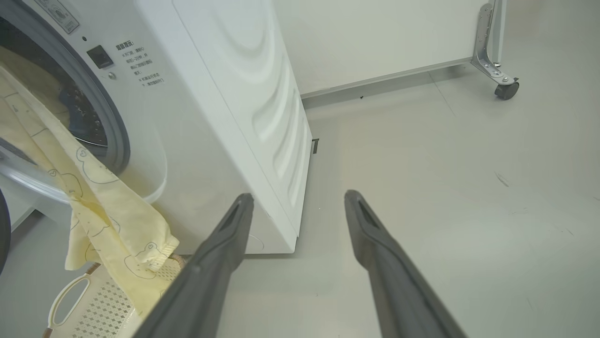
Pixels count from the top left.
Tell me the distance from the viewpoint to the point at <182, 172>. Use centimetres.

36.9 cm

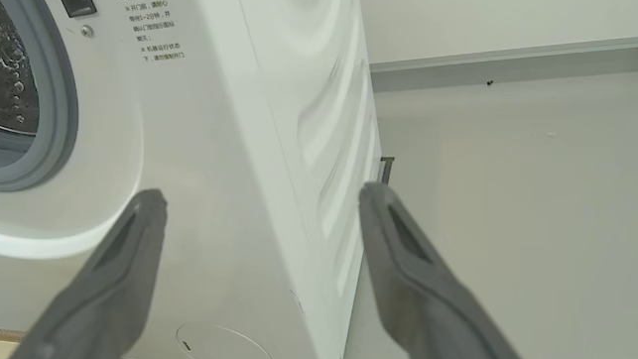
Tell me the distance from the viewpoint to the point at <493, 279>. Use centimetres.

68.6 cm

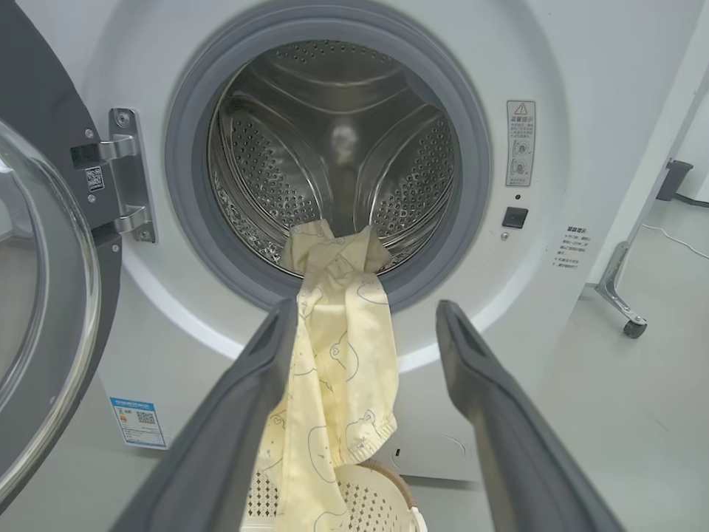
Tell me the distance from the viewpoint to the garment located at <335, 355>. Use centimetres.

44.4 cm

